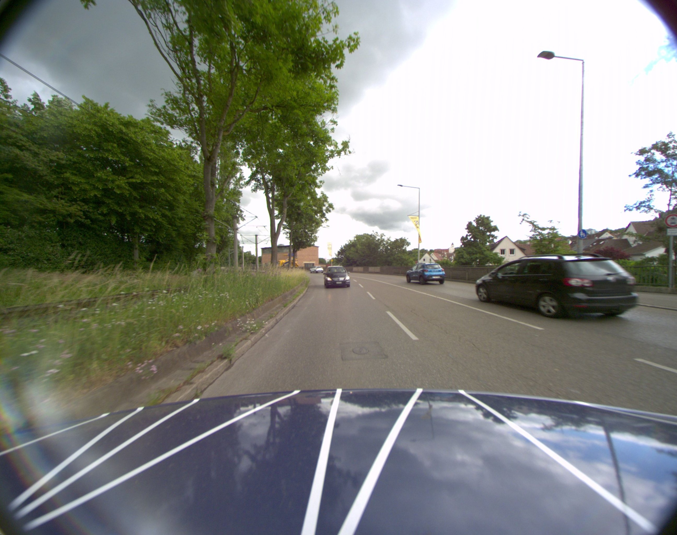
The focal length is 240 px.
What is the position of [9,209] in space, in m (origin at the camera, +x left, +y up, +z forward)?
(17.63, 3.22, 12.67)

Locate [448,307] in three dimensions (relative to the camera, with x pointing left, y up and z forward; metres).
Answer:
(-3.90, -1.33, 8.55)

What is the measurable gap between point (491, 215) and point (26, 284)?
37718mm

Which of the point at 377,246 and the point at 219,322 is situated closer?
the point at 219,322

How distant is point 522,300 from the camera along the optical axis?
666 cm

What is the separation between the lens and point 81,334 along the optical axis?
2.72 m

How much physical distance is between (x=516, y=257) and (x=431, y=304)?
5228 cm

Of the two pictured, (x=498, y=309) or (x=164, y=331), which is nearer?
(x=164, y=331)

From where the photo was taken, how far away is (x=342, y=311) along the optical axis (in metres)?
8.80

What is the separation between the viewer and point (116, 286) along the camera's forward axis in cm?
1660

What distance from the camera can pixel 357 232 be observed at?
74.6 metres

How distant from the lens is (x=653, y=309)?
4.30 metres

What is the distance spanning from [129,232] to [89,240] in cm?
675

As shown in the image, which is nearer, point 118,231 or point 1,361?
point 1,361

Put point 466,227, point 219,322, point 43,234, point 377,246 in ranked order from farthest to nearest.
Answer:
point 377,246, point 466,227, point 43,234, point 219,322

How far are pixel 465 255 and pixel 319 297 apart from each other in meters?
20.3

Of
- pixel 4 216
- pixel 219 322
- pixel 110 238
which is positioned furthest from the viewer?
pixel 110 238

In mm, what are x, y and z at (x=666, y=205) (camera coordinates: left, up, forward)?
(-17820, 3508, 12959)

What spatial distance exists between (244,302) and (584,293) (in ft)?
25.8

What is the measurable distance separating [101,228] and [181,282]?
301 inches

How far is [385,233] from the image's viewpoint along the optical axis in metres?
50.8

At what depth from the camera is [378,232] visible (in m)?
52.7

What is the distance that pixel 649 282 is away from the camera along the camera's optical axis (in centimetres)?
439
